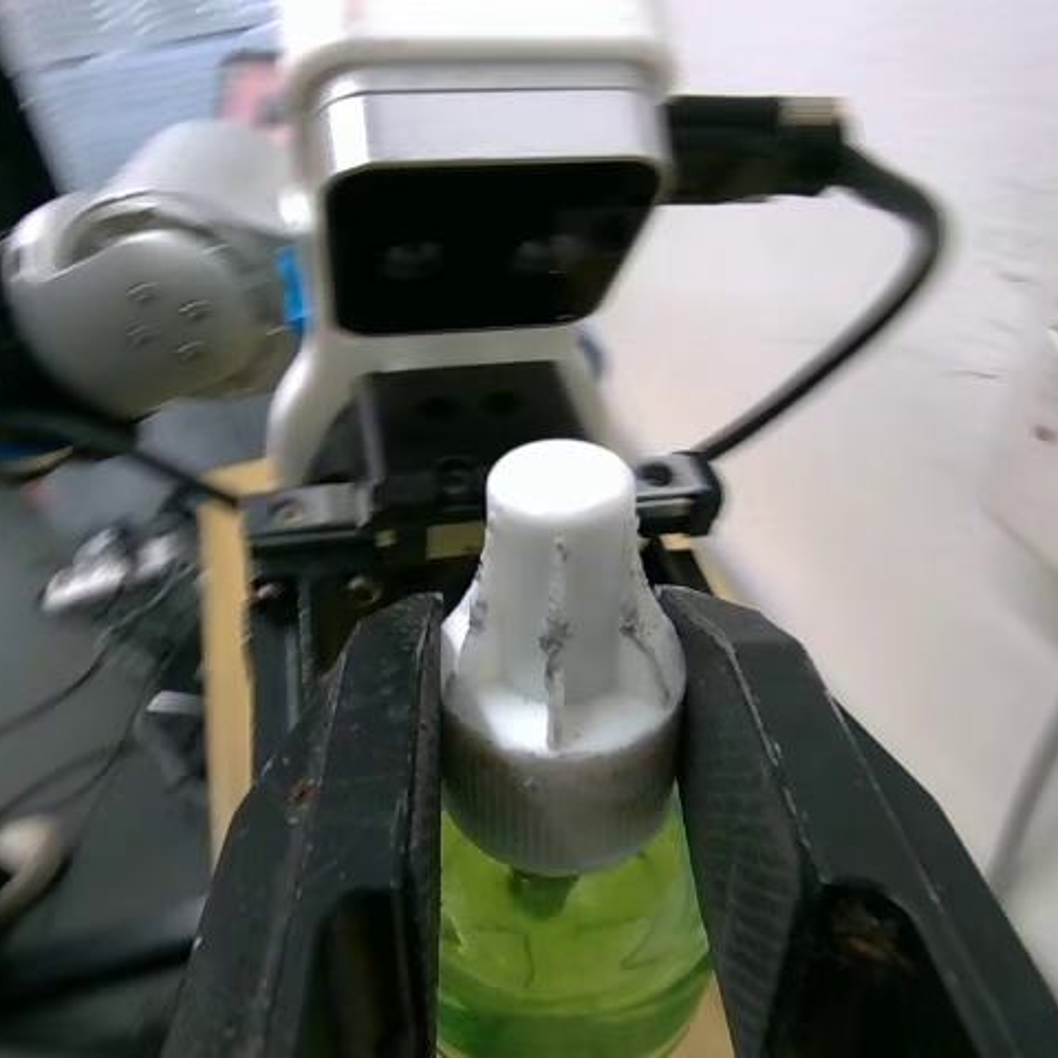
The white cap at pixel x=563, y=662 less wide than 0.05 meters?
Yep

